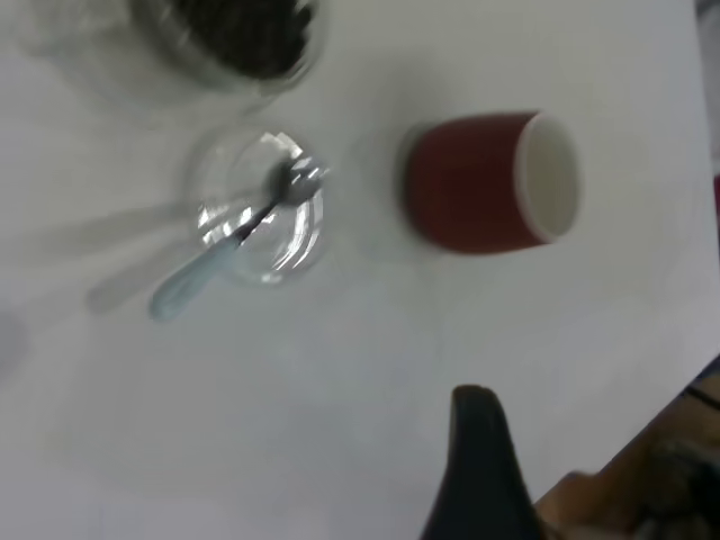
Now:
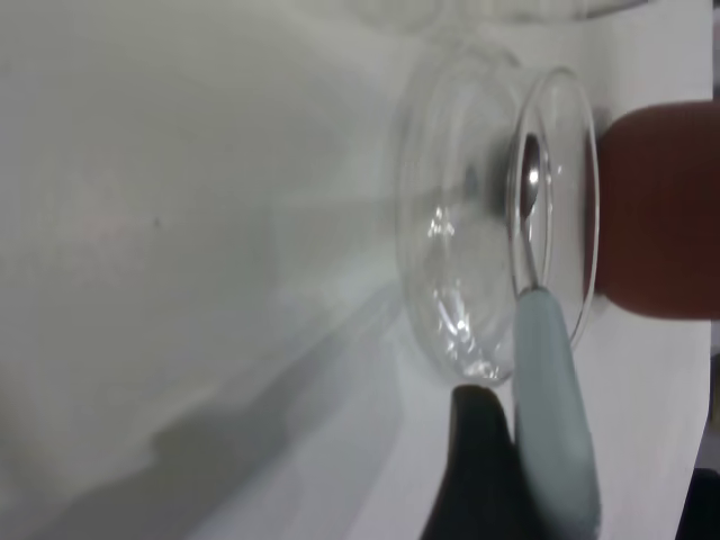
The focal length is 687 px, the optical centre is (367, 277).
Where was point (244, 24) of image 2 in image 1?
[88, 140]
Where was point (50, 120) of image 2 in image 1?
[8, 188]
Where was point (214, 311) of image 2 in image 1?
[82, 247]
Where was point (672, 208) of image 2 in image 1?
[444, 183]
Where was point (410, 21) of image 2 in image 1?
[197, 114]
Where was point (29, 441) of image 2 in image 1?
[9, 284]
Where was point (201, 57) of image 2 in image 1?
[68, 157]
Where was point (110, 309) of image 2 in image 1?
[35, 245]
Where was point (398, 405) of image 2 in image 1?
[207, 293]
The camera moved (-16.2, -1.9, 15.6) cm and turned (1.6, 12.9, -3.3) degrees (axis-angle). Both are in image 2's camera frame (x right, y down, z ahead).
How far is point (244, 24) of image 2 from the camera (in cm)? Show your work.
Match in image 1: (88, 140)
Lens distortion: small
With the camera's turn undone = (88, 140) rotated by (-1.6, -12.9, 3.3) degrees = (-102, 121)
Disparity in x = -102 - 244 = -346 px
Pixels from centre = -102 - 367 = -469 px
Depth = (focal length * move right - pixels from centre * move ahead) / disparity = (687 * (-16.2) - (-469) * 15.6) / (-346) = (-11129.4 - (-7316.4)) / (-346) = -3813 / (-346) = 11.0 cm
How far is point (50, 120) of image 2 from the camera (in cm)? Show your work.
Match in image 1: (8, 188)
Lens distortion: small
With the camera's turn undone = (8, 188) rotated by (-1.6, -12.9, 3.3) degrees = (-211, 166)
Disparity in x = -211 - 50 = -261 px
Pixels from centre = -211 - 367 = -578 px
Depth = (focal length * move right - pixels from centre * move ahead) / disparity = (687 * (-16.2) - (-578) * 15.6) / (-261) = (-11129.4 - (-9016.8)) / (-261) = -2112.6 / (-261) = 8.1 cm
